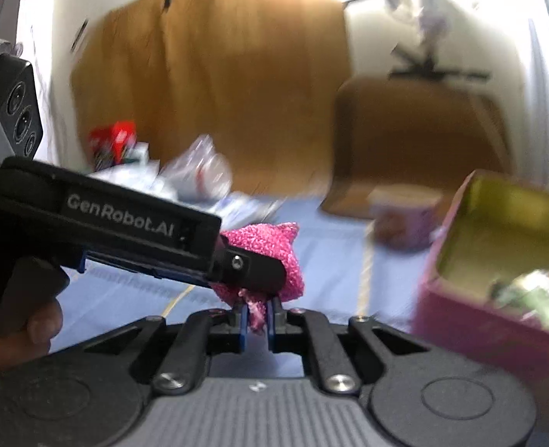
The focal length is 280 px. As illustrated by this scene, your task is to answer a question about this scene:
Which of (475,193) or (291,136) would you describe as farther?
(291,136)

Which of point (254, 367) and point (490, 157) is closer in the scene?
point (254, 367)

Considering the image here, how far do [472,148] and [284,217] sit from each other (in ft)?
1.237

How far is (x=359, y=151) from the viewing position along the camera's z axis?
519 mm

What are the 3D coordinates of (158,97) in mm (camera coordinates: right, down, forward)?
(-272, -305, 605)

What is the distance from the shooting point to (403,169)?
49.0 centimetres

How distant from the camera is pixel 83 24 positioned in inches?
22.54

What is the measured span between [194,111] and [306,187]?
304 millimetres

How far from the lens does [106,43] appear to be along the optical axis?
0.570 meters

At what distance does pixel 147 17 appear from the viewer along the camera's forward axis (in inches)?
20.82

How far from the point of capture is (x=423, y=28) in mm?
382

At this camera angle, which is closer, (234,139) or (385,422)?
(385,422)

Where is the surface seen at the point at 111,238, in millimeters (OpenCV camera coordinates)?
(-43, 4, 69)

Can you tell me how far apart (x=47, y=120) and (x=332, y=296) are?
3.252 ft

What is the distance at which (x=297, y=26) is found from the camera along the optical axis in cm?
48.4

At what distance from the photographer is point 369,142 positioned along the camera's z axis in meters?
0.507

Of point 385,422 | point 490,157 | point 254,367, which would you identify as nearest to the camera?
point 385,422

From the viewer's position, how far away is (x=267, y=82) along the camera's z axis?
0.544 meters

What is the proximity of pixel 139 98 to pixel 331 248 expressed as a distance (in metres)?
0.598

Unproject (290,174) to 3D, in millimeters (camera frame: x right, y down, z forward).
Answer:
(34, -103, 599)

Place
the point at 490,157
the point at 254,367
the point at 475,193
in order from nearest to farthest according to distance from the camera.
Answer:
the point at 254,367 < the point at 475,193 < the point at 490,157

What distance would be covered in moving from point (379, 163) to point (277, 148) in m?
0.210

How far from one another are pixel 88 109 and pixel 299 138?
0.602 meters
